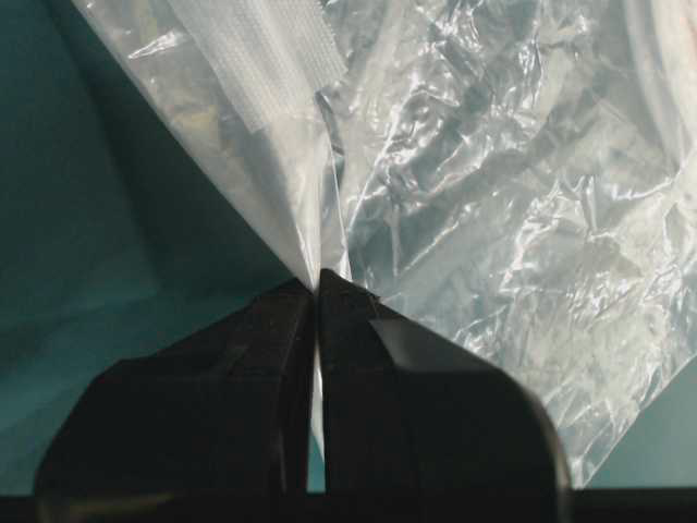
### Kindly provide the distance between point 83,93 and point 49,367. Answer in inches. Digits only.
2.1

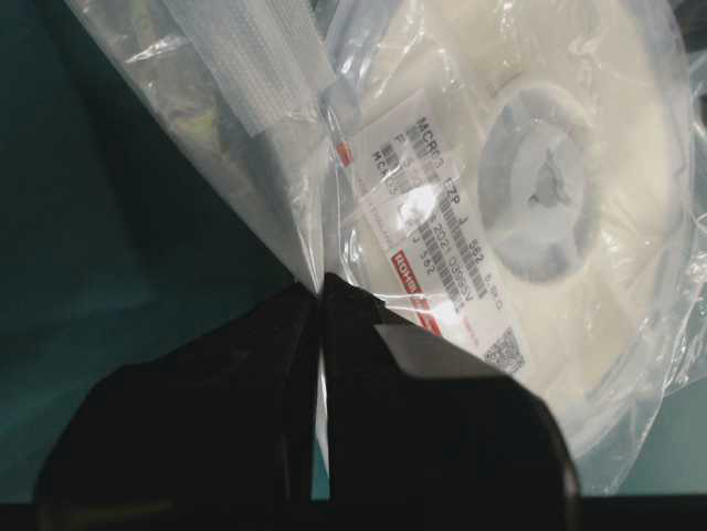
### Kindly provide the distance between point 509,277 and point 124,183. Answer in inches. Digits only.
4.3

